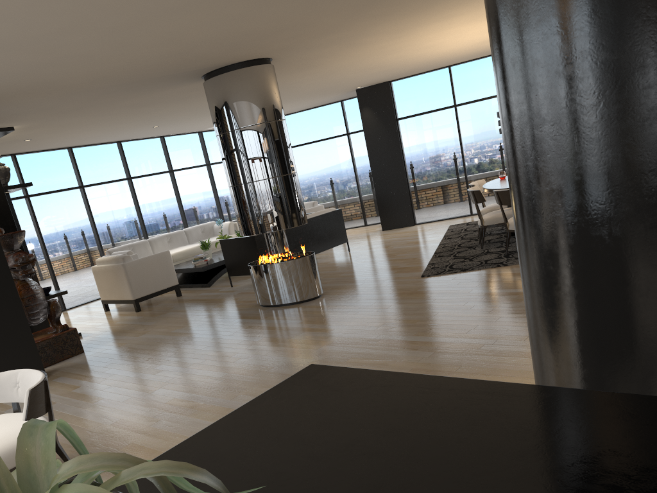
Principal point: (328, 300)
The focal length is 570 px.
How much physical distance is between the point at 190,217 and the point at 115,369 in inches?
272

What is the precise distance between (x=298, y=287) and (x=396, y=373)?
551 centimetres

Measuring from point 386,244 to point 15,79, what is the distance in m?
6.11

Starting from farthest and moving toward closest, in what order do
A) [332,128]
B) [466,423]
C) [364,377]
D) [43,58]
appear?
[332,128] → [43,58] → [364,377] → [466,423]

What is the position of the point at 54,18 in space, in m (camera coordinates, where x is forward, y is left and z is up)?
(3.59, 1.74, 1.78)

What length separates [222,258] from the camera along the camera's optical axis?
31.5ft

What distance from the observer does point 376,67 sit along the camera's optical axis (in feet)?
28.1

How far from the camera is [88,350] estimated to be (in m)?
6.64

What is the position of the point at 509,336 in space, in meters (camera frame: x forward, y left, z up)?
(4.24, -1.36, -0.26)

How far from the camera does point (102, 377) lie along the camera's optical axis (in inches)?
214

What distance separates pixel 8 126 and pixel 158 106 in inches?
73.9

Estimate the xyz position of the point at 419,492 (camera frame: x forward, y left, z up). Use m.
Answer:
(0.74, -0.12, -0.25)

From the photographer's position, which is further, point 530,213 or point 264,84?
point 264,84

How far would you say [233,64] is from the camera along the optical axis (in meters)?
6.09

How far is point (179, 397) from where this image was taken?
14.6ft

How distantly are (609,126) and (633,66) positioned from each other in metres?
0.17

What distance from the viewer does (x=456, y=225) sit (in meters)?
9.88

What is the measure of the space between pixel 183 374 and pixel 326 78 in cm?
550

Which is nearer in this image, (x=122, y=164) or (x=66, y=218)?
(x=66, y=218)

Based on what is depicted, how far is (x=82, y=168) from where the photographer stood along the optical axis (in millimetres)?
10272

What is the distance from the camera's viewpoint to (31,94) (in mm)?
5488

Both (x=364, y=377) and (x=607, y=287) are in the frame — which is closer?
(x=364, y=377)

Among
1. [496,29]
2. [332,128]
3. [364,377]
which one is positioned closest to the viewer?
[364,377]
